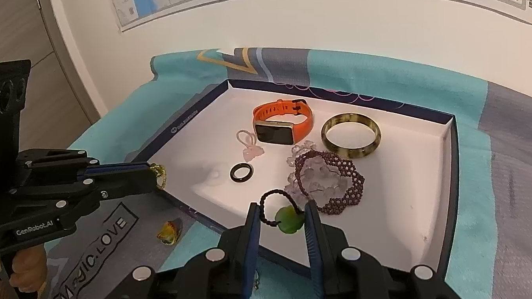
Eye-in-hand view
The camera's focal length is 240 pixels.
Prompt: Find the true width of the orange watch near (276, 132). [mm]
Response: 62 millimeters

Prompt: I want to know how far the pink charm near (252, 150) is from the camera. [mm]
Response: 252 millimeters

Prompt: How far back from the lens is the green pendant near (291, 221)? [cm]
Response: 12.1 centimeters

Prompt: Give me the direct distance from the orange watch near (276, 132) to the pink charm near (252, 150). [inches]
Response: 1.2 inches

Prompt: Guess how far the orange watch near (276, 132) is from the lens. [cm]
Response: 24.5 centimeters

